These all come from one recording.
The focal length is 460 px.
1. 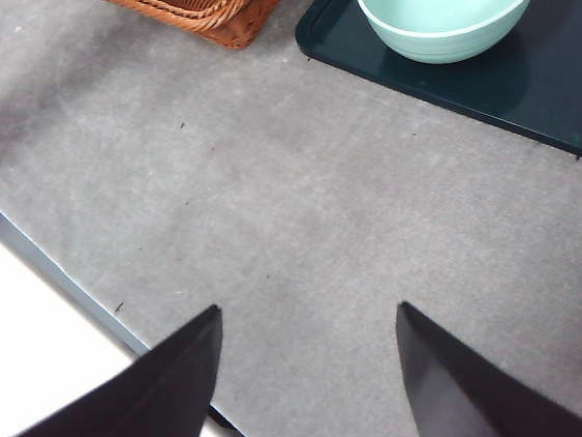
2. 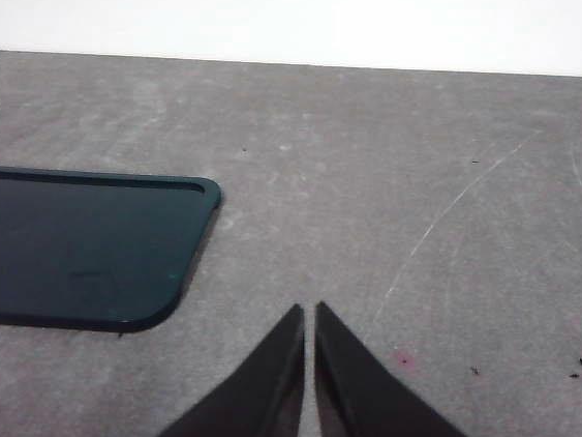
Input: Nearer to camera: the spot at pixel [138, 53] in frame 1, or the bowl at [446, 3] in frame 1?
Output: the bowl at [446, 3] in frame 1
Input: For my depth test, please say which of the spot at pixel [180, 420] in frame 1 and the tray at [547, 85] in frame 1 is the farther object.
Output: the tray at [547, 85] in frame 1
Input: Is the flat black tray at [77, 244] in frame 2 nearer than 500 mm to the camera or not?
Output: yes
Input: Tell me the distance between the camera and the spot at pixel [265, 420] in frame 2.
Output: 73 mm
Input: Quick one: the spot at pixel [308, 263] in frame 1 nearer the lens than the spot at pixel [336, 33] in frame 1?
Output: yes
